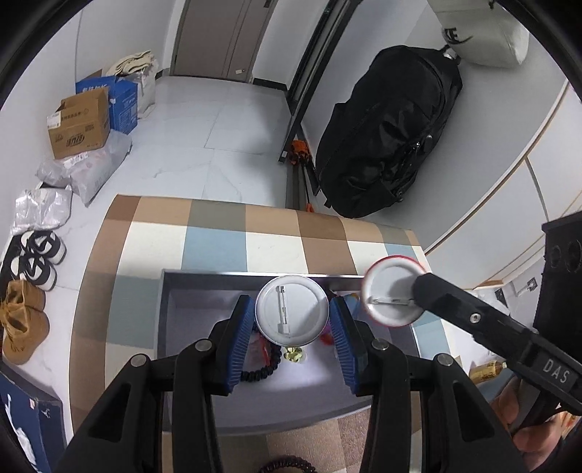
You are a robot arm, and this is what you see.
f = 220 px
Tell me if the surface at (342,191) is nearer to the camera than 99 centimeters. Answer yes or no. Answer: Yes
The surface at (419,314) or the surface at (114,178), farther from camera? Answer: Farther: the surface at (114,178)
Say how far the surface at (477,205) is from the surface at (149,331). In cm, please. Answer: My estimate is 51.6 centimeters.
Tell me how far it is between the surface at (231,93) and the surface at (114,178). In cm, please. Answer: Roughly 130.9 centimeters in a straight line.
